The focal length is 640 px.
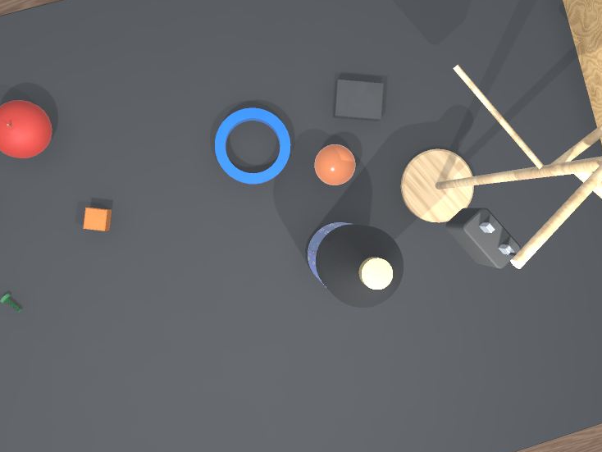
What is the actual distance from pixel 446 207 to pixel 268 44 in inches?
13.49

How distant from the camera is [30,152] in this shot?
0.832m

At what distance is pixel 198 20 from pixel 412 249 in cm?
44.6

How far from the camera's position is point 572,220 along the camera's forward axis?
93.7 centimetres

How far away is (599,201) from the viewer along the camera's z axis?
3.083 feet

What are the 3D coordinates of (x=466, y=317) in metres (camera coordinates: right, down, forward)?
(0.241, 0.134, 0.929)

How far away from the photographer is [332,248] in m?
0.670

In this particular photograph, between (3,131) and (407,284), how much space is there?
0.579 m

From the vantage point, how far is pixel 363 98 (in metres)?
0.888

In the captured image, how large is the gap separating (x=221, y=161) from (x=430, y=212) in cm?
30.4

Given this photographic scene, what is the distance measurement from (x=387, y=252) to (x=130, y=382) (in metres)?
0.453

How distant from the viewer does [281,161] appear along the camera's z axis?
0.880m

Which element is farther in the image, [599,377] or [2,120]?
[599,377]

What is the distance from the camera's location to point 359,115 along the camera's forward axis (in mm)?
888

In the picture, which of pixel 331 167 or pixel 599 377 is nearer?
pixel 331 167

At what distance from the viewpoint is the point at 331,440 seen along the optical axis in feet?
3.016

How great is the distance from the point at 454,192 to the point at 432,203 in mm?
36

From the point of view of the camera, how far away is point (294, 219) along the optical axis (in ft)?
2.978

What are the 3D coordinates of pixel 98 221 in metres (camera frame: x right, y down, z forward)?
(-0.272, -0.007, 0.860)

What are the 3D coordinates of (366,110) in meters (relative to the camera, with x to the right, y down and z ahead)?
(0.091, -0.162, 0.889)
